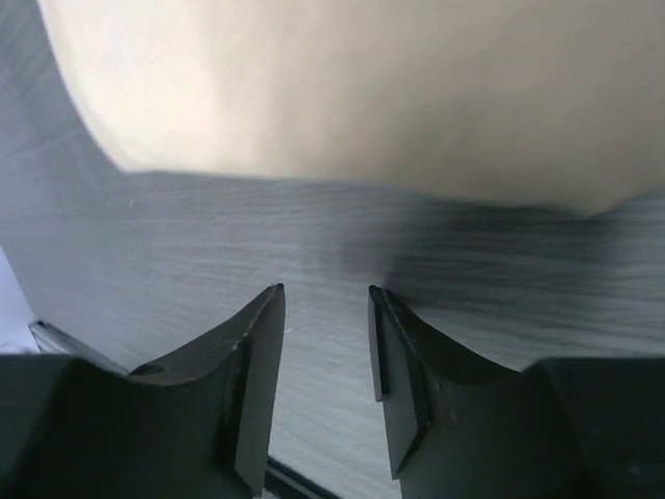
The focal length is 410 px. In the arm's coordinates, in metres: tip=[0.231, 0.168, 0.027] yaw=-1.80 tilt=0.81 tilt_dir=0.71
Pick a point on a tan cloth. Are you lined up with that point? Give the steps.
Tan cloth: at (497, 101)
Where the gripper would land if it went straight down: (353, 282)
Offset right in the picture ≈ 0.047 m
Offset up in the picture ≈ 0.071 m
Picture right, in the arm's axes = (cos(yaw), sin(yaw)) = (cos(-1.80), sin(-1.80)) = (-0.227, -0.974)
Picture up, in the arm's axes = (-sin(yaw), cos(yaw)) = (0.974, -0.227)
Move = offset right × picture right + offset up × picture up = 0.047 × (-0.227, -0.974) + 0.071 × (0.974, -0.227) = (0.058, -0.062) m
Target = tip + move = (0.231, 0.168) + (0.058, -0.062) = (0.289, 0.106) m
Length of the move = √(0.058² + (-0.062)²) = 0.085 m
Lined up (within 0.02 m)? 0.085 ≥ 0.02, so no
